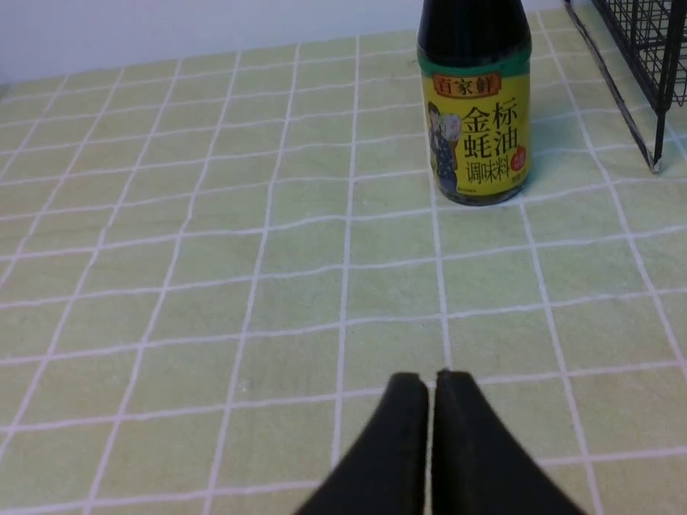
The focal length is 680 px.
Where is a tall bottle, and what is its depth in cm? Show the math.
Location: (474, 26)
Edge pixels: (424, 90), (529, 90)
Apparent size = 529 - 424 = 105 px
Physical size ~ 5.2 cm
Depth = focal length * physical size / apparent size = 680 * 5.2 / 105 = 33.7 cm
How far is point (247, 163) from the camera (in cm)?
43.0
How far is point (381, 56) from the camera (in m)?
0.518
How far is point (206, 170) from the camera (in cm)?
42.9
